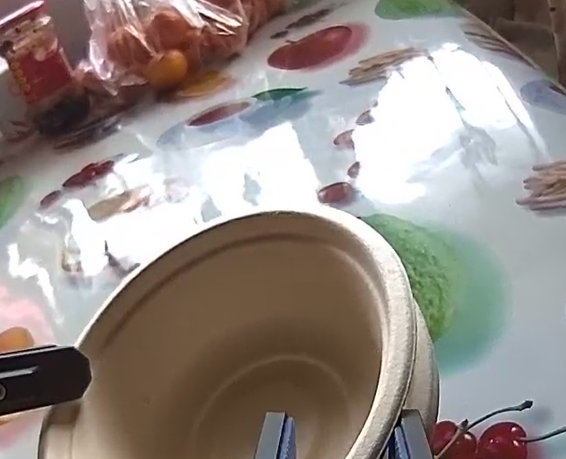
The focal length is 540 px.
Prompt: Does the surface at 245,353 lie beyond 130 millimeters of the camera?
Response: Yes

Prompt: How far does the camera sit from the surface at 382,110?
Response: The camera is 356 millimeters from the surface at 382,110.

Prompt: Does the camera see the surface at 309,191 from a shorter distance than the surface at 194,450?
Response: No

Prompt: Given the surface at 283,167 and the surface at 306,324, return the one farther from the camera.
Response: I think the surface at 283,167.

